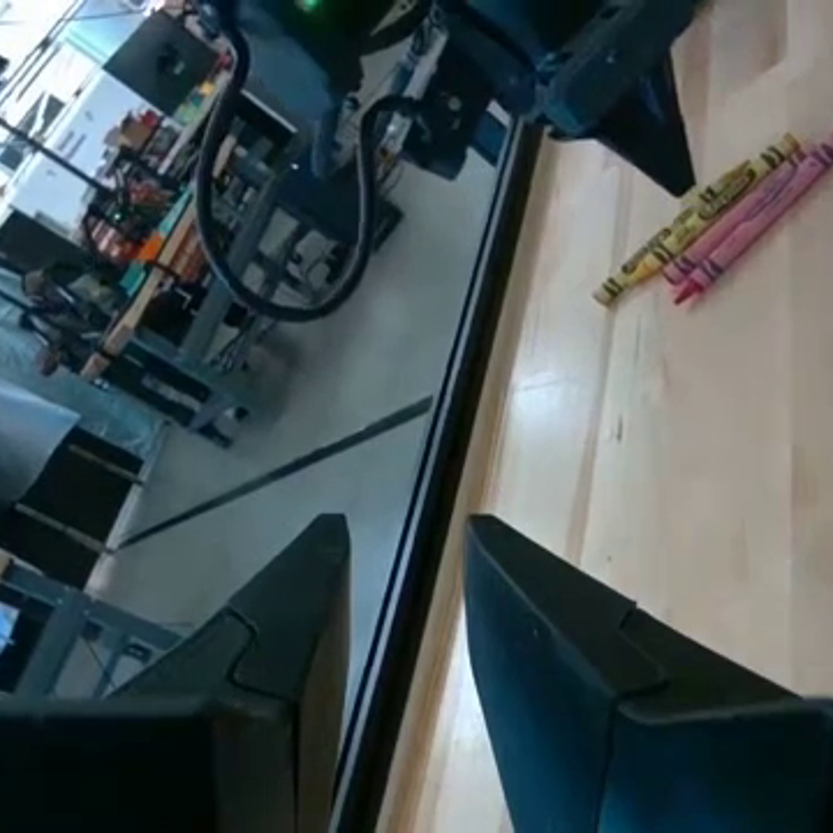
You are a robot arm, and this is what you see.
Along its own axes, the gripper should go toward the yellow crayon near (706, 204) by 160 mm right and 32 mm up.
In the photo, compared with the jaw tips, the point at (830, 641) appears lower.
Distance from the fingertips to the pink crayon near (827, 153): 306 mm.
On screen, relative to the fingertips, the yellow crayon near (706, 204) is higher.
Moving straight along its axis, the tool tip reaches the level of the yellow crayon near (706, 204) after 272 mm.
